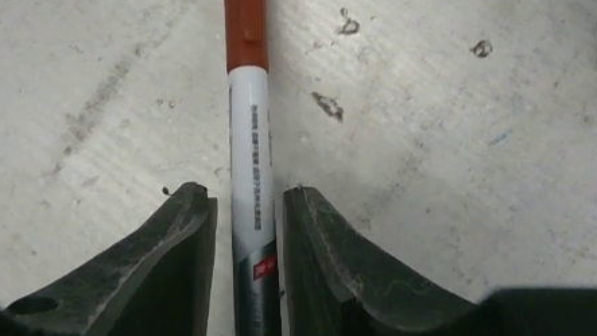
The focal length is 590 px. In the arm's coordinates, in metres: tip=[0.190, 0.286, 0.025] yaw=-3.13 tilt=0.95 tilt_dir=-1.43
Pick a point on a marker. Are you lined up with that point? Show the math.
Marker: at (245, 112)
Spot straight below the gripper: (248, 196)
Error right in the picture ≈ 0.001 m
Error up in the picture ≈ 0.021 m
Picture right, in the arm's axes = (cos(yaw), sin(yaw)) = (cos(-3.13), sin(-3.13)) = (-1.000, -0.012)
Picture up, in the arm's axes = (-sin(yaw), cos(yaw)) = (0.012, -1.000)
Move = error right * picture right + error up * picture up = 0.001 * (-1.000, -0.012) + 0.021 * (0.012, -1.000) = (-0.001, -0.021) m
New position = tip + move = (0.190, 0.286) + (-0.001, -0.021) = (0.189, 0.265) m
Distance to move = sqrt((-0.001)^2 + (-0.021)^2) = 0.021 m
Lined up (within 0.02 m)? 0.021 >= 0.02, so no
